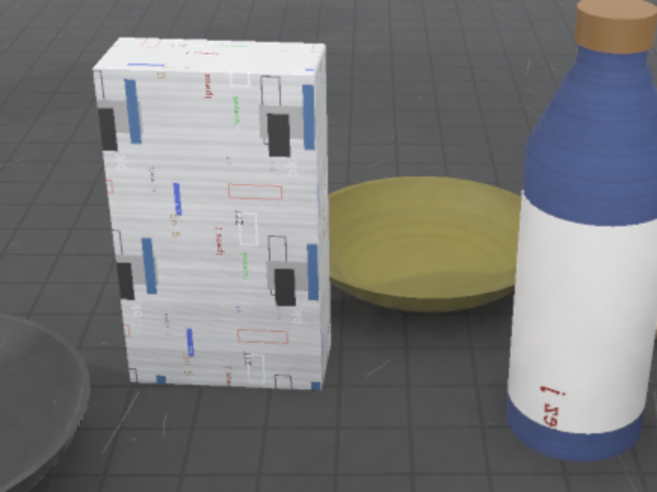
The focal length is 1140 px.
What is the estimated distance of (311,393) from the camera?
53.5cm

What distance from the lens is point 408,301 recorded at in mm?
559

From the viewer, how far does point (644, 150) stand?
1.393 feet

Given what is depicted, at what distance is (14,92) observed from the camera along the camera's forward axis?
0.89m

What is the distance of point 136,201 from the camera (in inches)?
19.66

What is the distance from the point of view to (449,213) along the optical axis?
2.199 ft

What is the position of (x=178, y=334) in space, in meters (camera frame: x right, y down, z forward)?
(-0.068, 0.041, 0.530)

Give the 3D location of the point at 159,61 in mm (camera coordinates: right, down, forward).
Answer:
(-70, -76, 478)

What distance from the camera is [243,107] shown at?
0.47m

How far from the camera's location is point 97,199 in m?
0.72
